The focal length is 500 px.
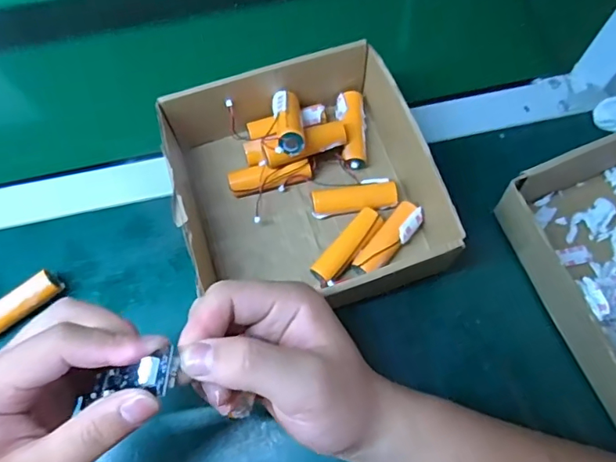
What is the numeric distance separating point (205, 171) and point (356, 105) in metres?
0.15

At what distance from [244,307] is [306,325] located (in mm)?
34

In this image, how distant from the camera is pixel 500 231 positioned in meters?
0.43

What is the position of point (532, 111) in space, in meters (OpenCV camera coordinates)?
(0.210, -0.112, 0.469)

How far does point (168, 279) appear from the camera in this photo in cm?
42.4

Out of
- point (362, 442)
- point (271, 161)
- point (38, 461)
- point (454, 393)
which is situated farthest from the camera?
point (271, 161)

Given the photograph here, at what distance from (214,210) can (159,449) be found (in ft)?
0.64

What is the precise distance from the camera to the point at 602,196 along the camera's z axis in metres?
0.43

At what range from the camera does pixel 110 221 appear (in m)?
0.44

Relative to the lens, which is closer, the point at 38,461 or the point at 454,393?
the point at 38,461

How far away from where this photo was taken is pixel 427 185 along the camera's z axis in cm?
39.2

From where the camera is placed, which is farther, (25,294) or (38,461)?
(25,294)

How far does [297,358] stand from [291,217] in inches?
8.26

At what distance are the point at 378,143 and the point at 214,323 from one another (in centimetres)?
27.2

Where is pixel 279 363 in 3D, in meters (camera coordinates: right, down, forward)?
(-0.013, 0.062, 0.235)

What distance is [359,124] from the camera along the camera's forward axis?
0.45 metres

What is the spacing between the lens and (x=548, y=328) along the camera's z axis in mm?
395

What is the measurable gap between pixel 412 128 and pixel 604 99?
19.9 cm

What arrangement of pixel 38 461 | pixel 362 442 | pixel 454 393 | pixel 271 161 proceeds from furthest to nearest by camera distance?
pixel 271 161
pixel 454 393
pixel 362 442
pixel 38 461

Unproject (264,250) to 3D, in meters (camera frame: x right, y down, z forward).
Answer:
(-0.037, 0.017, 0.429)

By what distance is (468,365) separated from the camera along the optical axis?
39.1cm

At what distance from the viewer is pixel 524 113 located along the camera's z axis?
1.537 ft

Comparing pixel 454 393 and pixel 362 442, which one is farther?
pixel 454 393
